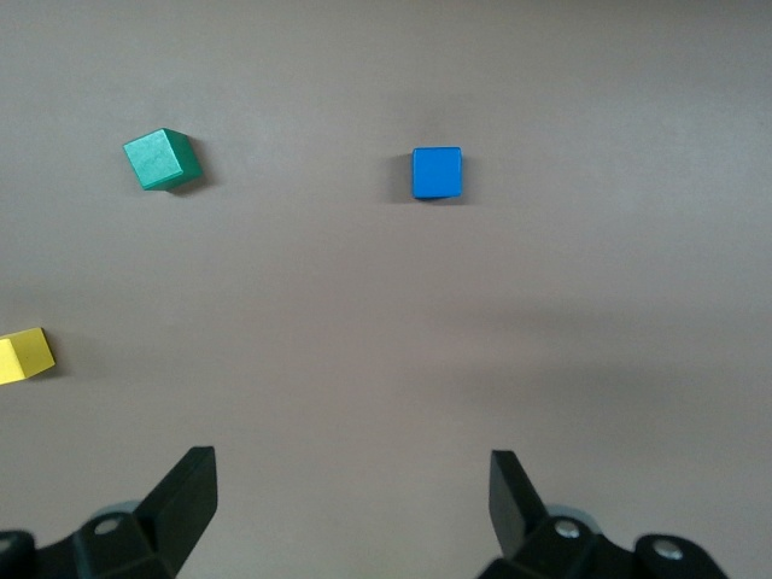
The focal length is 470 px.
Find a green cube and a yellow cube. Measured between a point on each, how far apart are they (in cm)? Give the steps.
Green cube: pixel (162, 157), depth ≈ 47.6 cm
Yellow cube: pixel (25, 352), depth ≈ 53.5 cm
Difference across the image ≈ 28.0 cm
Depth difference = 53.5 − 47.6 = 5.9 cm
Distance = √(difference across the image² + depth difference²) = √(28.0² + 5.9²) = 28.6 cm
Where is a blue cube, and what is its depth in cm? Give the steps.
Pixel: (436, 163)
Edges: (437, 147), (437, 198)
Apparent size = 198 − 147 = 51 px
True size ≈ 5.1 cm
Distance from the camera = focal length × true size ÷ apparent size = 470 × 5.1 ÷ 51 = 47.0 cm
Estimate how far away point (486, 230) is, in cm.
53.9
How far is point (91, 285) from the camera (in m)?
0.554
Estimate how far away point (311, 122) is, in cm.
51.7
